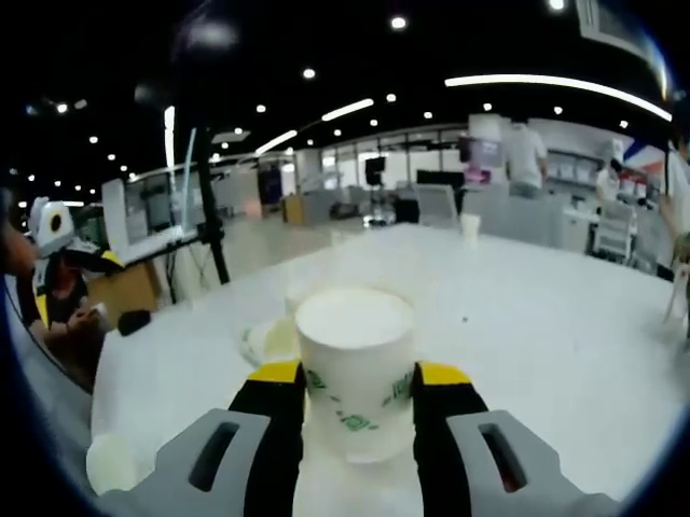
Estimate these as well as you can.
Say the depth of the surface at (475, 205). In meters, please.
0.846 m.
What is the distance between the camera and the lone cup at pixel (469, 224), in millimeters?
710 mm.
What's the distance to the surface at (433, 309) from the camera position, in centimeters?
36.9 cm.
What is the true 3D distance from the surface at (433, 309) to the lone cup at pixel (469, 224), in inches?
18.6 in.
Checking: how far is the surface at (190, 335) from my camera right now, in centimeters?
31.8 cm.
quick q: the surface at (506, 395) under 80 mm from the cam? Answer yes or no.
No.
